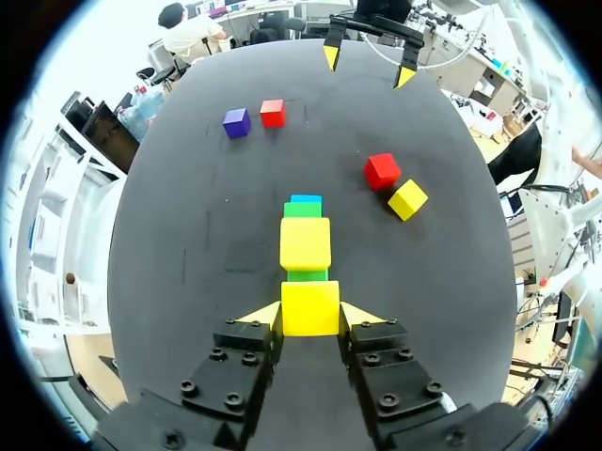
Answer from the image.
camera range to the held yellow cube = 9.9 centimetres
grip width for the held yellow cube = 3.1 centimetres
